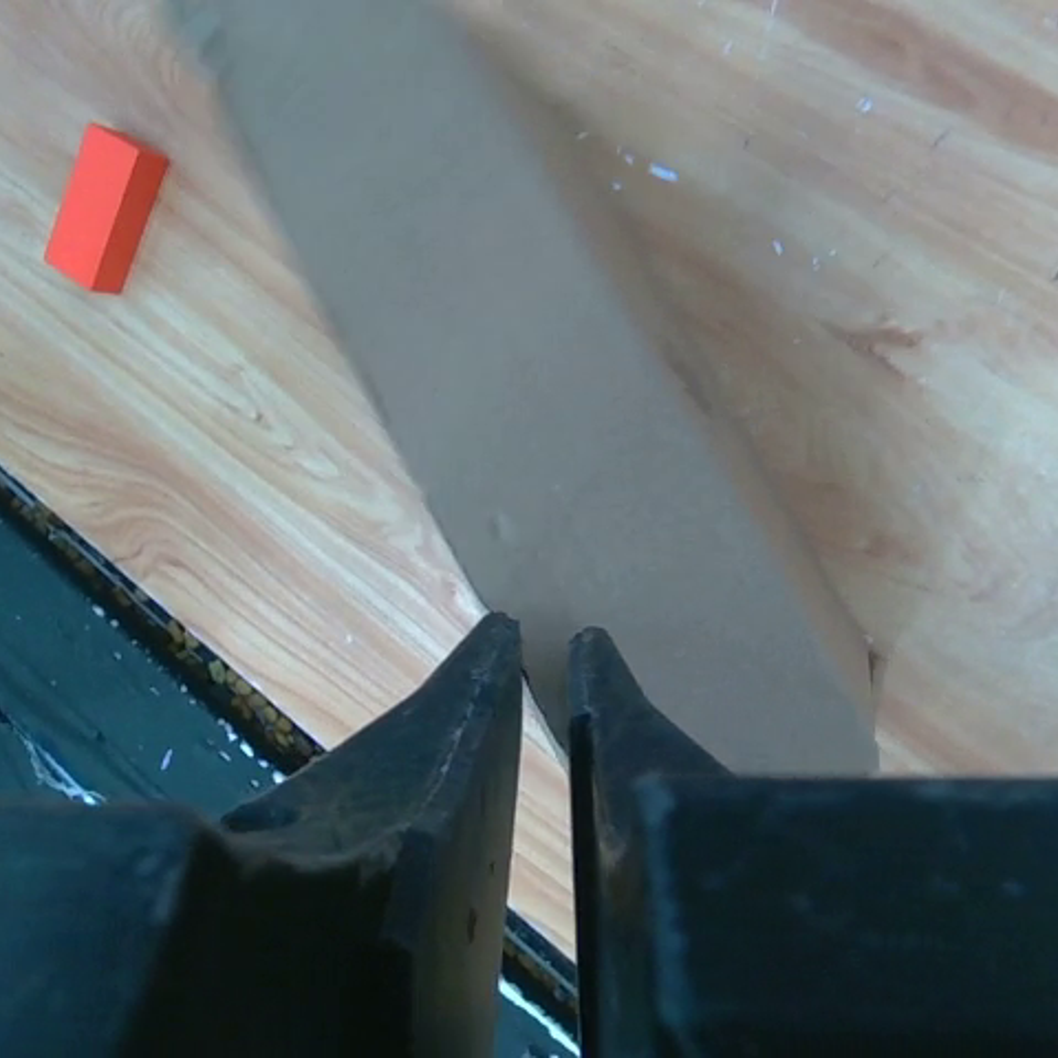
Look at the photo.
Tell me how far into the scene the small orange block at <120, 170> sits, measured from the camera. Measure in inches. About 12.1 in.
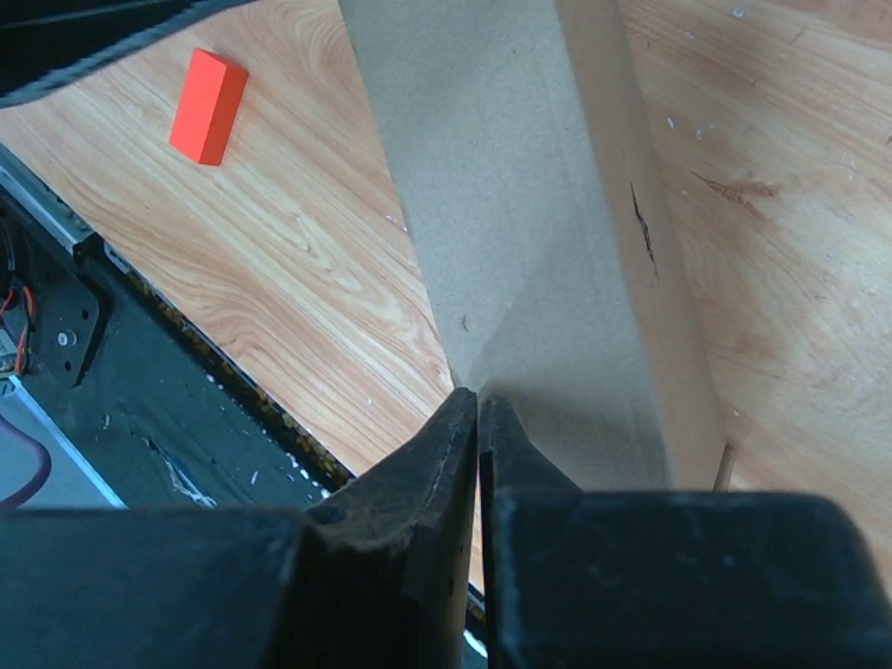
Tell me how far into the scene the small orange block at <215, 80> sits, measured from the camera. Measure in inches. About 11.2 in.
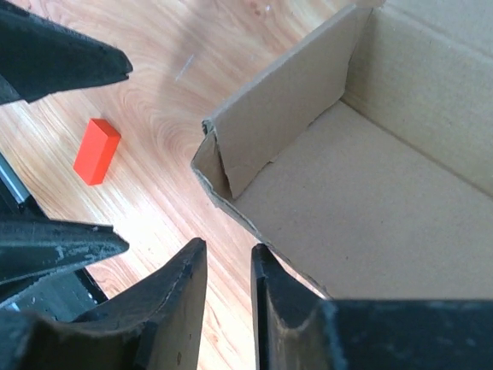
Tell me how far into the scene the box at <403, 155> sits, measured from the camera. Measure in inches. About 7.1 in.
